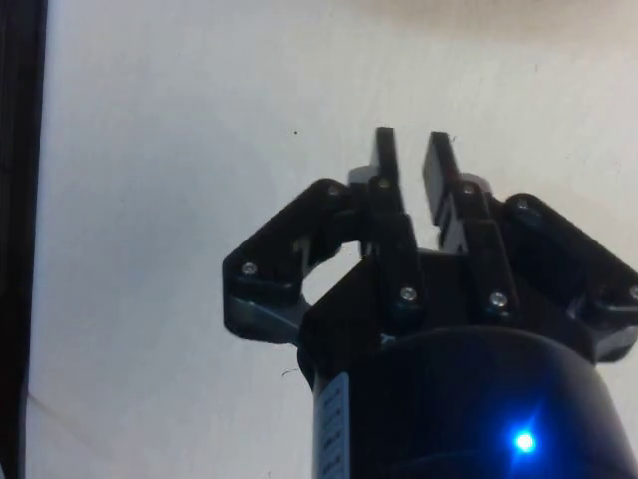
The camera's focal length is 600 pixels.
The point at x=614, y=366 is how far from the point at x=82, y=16? Report lengths in mm. Format: JSON -> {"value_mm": 505}
Estimate how far from the lens the point at x=579, y=94 is. Report lengths in mm. Format: JSON -> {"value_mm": 433}
Given the point at x=614, y=366 and the point at x=82, y=16, return the one closer to the camera. Format: JSON -> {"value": "point at x=82, y=16"}
Measure how far the point at x=175, y=266 and the point at x=593, y=144 are from each other. Report lengths in mm. Format: JSON -> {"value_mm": 335}
Straight-line distance, the point at x=85, y=124 to the point at x=583, y=169? Report lengths in mm. Format: JSON -> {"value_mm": 371}
Estimate how far from the lens the point at x=175, y=266 is. Report lengths in mm. Format: JSON -> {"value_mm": 497}
